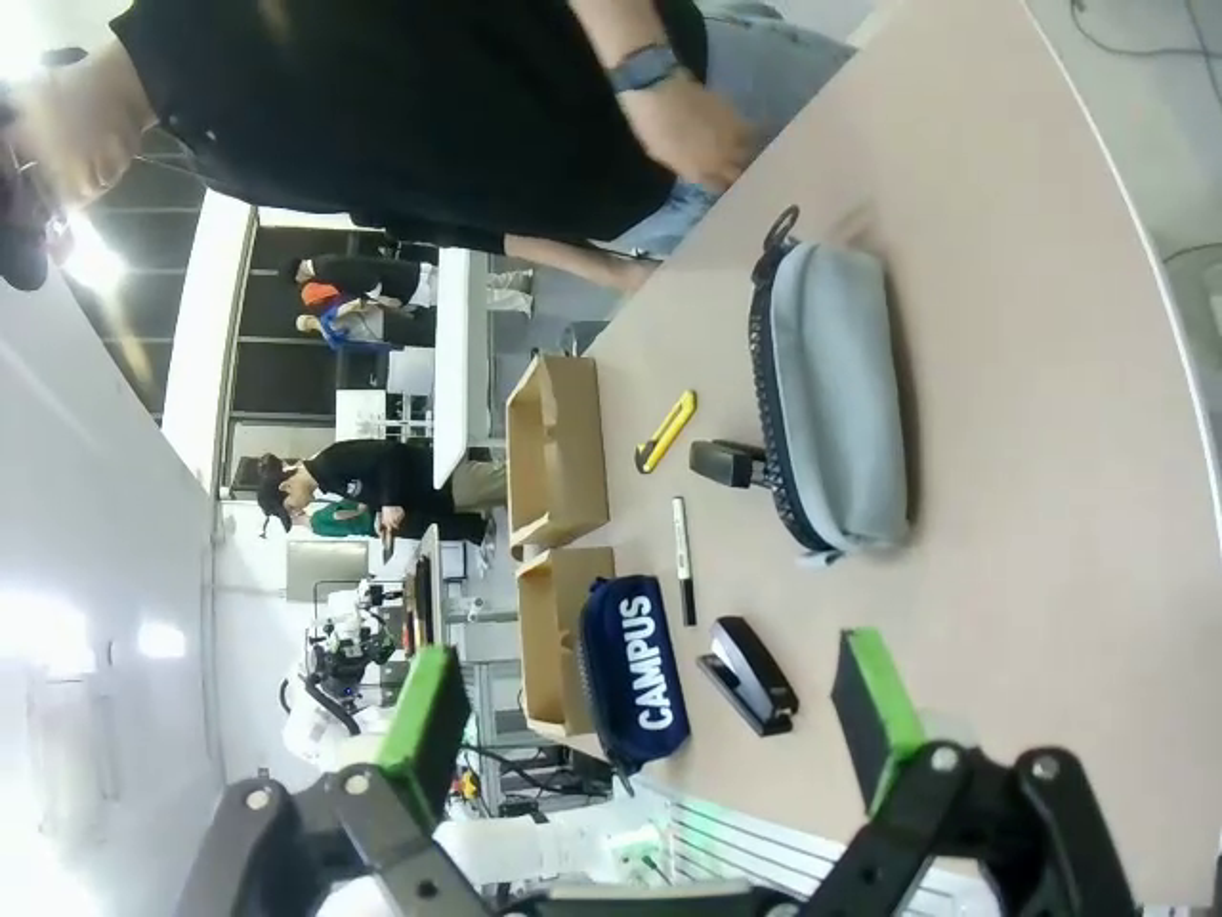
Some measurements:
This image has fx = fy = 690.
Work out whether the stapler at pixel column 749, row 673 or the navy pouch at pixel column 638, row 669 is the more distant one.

the navy pouch

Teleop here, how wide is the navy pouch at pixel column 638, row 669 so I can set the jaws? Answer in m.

0.100 m

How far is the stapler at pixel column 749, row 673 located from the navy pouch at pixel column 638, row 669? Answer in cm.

19.9 cm

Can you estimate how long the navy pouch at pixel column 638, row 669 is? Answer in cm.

20.8 cm

